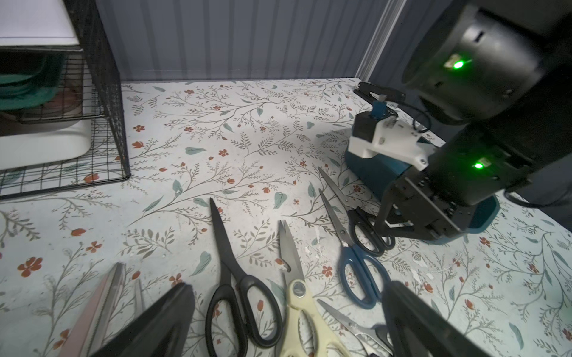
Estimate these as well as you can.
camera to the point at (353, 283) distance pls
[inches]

About 9.8 inches.

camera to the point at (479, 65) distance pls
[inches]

About 4.9 inches.

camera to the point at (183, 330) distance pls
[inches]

About 3.4 inches.

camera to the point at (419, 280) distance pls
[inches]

About 10.6 inches.

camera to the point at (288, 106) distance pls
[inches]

About 19.5 inches.

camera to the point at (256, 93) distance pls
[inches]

About 19.7 inches.

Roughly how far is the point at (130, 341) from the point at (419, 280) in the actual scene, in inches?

roughly 12.6 inches

